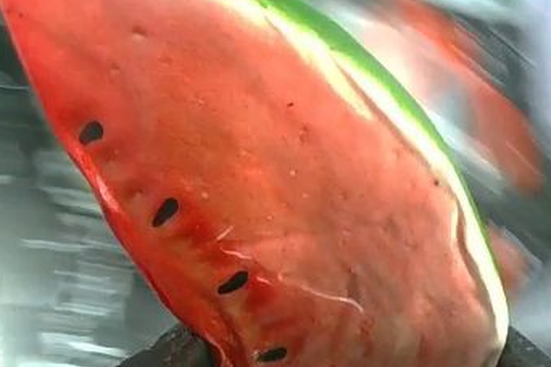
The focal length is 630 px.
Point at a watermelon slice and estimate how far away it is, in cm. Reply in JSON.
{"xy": [284, 255], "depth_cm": 10.7}
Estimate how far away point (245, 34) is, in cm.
9.4
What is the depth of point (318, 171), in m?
0.10
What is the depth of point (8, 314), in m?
0.36
